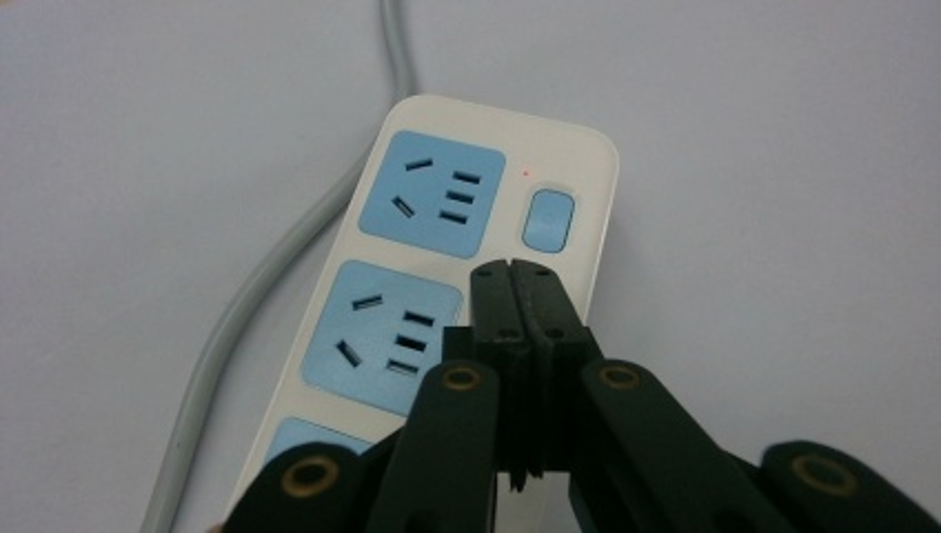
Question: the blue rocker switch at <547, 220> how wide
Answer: 1.2 cm.

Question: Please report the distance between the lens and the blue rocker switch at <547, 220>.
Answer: 13.0 cm.

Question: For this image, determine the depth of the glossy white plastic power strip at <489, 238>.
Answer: 12.9 cm.

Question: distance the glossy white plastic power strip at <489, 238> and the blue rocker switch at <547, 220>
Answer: 1.6 cm.

